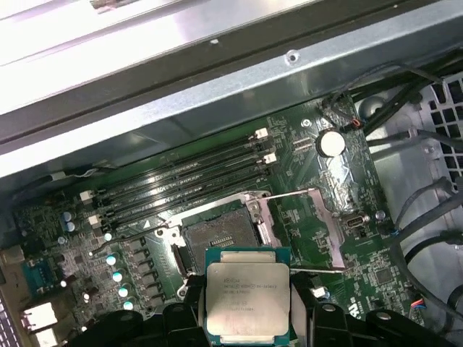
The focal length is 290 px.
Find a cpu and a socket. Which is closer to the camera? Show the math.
Cpu: pixel (247, 298), depth ≈ 14.1 cm
Socket: pixel (217, 237), depth ≈ 24.4 cm
Compare the depths: 14.1 < 24.4
Closer to the camera: cpu
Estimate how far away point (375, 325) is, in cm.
9.8
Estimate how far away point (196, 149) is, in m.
0.242
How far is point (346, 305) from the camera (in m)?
0.248
